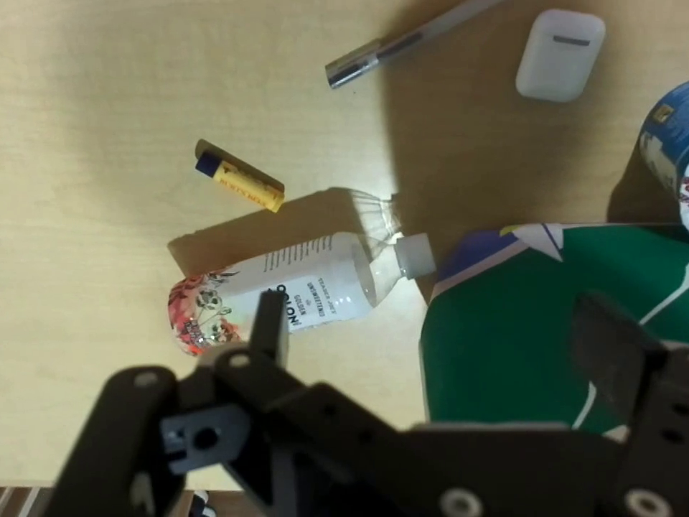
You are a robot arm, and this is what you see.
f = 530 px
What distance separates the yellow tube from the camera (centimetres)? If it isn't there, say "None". 38.5
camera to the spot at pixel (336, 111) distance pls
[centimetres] 37.1
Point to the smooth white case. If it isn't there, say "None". (562, 56)
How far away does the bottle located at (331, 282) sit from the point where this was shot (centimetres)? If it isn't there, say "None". 37.2
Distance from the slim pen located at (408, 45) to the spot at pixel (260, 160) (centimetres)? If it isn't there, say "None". 13.3
